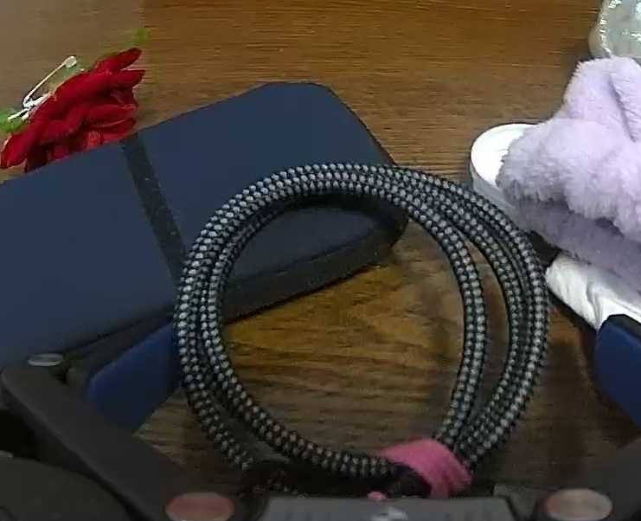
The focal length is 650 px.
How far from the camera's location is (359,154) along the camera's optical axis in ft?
0.625

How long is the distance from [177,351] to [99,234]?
4.8cm

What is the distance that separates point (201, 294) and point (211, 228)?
1.7 cm

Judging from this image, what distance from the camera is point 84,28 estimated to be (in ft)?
1.058

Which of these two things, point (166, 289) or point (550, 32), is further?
point (550, 32)

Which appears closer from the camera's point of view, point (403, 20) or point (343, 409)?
point (343, 409)

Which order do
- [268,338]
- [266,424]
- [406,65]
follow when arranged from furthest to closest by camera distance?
[406,65], [268,338], [266,424]

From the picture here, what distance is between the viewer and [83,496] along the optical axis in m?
0.065

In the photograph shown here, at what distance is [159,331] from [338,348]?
0.059 meters

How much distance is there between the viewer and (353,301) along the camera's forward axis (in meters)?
0.193

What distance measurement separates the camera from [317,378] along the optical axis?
0.176 meters

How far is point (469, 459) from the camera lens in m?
0.134

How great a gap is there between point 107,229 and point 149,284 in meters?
0.022

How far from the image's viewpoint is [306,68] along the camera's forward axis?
280mm

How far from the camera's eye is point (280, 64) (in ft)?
0.933

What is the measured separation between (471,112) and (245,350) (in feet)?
0.457

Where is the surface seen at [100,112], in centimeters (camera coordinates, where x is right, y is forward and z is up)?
(-7.6, 20.8, 4.8)

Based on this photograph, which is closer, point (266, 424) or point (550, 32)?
point (266, 424)

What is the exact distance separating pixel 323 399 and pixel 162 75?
7.09 inches

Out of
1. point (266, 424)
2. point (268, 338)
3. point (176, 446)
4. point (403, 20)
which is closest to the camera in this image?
point (266, 424)

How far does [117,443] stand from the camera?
7.9cm

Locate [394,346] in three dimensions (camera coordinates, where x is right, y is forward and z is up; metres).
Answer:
(0.020, 0.181, -0.025)

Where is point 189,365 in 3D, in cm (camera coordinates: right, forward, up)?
(-3.0, 14.3, -2.4)
